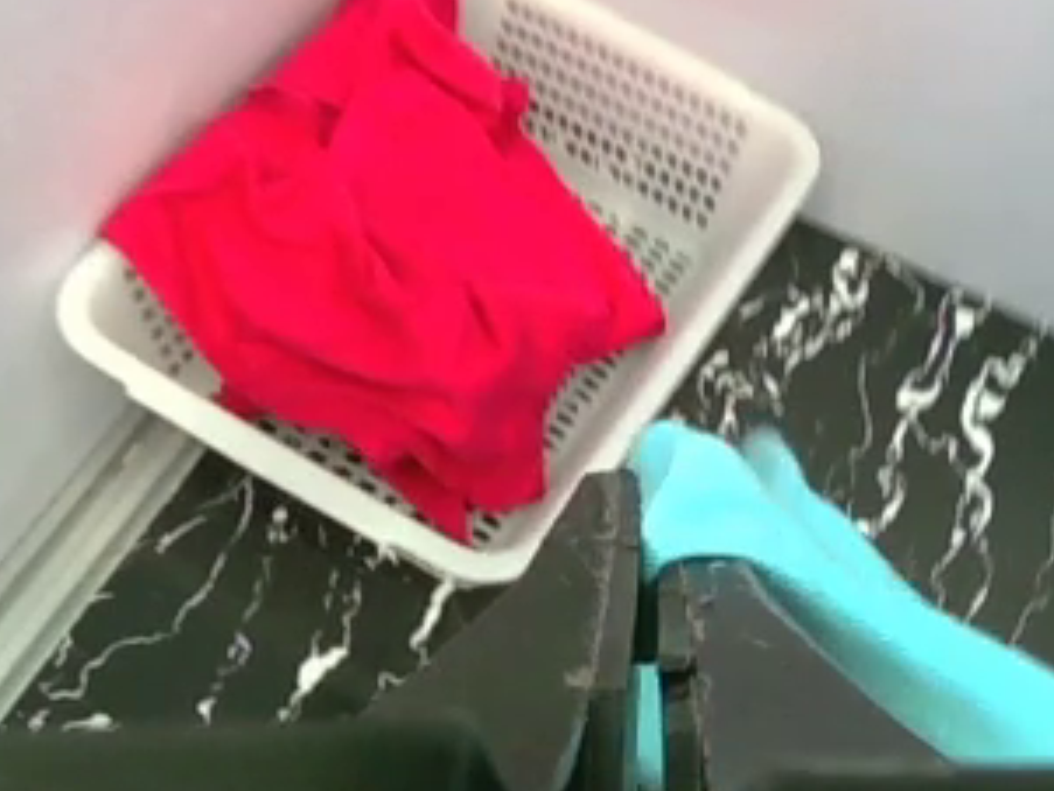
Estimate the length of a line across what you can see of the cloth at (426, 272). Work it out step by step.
True span ≈ 22.1 cm
Edge pixels: (252, 90), (550, 402)
Span in the image = √((550 − 252)² + (402 − 90)²) = 431 px
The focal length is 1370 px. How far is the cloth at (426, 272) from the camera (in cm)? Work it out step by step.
Depth = focal length × true span ÷ span in the image = 1370 × 22.1 ÷ 431 = 70.2 cm
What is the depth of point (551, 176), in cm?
80.1
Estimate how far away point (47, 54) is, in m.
0.537
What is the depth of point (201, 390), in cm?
69.2
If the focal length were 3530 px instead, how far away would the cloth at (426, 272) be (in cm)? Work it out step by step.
Depth = focal length × true span ÷ span in the image = 3530 × 22.1 ÷ 431 = 181.0 cm
